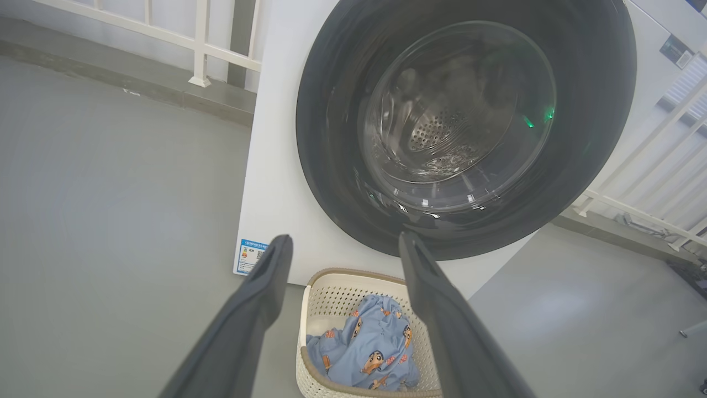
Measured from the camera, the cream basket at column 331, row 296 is 22.5 in away.
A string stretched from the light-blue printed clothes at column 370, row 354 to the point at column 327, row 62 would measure 17.9 in.
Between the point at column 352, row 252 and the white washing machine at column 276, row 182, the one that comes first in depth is the white washing machine at column 276, row 182.
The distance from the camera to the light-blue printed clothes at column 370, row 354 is 18.2 in.
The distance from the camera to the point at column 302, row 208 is 19.0 in.
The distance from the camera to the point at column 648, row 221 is 64.4 in.
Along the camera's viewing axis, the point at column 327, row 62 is 12.6 in out.
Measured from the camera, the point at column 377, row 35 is 12.6 in away.
